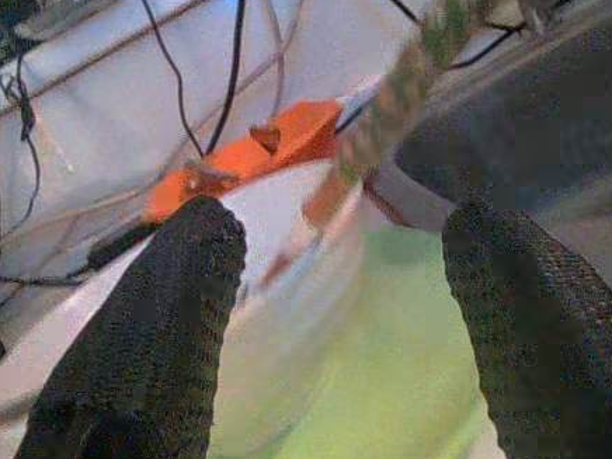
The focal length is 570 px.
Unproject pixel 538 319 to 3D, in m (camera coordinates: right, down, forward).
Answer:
(0.029, 0.011, 0.073)

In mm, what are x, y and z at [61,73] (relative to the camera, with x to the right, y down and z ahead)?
(-255, -162, 575)

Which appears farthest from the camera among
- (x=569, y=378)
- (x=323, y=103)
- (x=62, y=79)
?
(x=62, y=79)

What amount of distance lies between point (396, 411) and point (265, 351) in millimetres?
46

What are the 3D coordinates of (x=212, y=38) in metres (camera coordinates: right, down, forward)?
(-0.098, -0.201, 0.584)

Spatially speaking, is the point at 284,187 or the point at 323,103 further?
the point at 323,103

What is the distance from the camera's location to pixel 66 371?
0.07 meters

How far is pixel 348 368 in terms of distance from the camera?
8.65 inches

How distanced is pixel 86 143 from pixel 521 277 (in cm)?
60.0

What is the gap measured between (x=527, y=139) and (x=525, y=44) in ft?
0.32

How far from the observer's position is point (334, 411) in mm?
204

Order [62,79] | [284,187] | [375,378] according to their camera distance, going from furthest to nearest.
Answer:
1. [62,79]
2. [284,187]
3. [375,378]

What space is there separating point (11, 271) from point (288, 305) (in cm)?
54.7

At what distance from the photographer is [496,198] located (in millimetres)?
563

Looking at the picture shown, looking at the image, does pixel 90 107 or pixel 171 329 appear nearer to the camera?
pixel 171 329

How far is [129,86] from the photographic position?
59.1 cm

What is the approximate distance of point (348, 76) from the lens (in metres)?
0.62

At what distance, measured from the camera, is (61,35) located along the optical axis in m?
0.56

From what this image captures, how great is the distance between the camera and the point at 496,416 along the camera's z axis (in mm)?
86

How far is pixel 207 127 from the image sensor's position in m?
0.60

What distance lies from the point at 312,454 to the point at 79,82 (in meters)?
0.52
